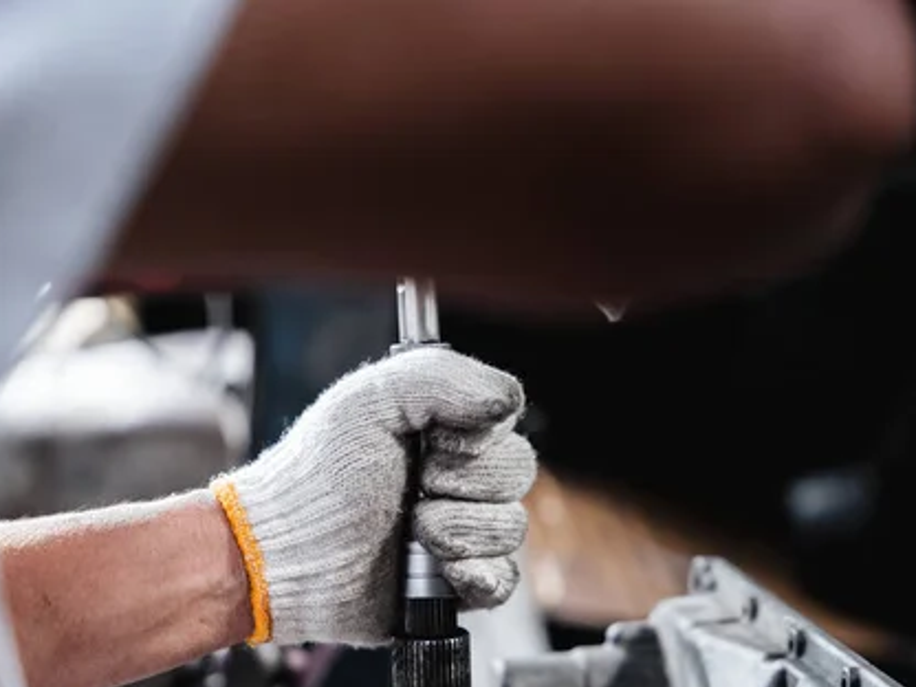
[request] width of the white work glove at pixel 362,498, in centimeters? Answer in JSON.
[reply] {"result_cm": 10.5}
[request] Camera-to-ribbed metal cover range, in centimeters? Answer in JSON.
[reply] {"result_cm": 89.8}
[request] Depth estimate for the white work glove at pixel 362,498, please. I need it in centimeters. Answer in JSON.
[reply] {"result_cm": 95.1}
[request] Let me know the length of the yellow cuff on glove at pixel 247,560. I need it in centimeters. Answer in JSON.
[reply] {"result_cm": 7.3}
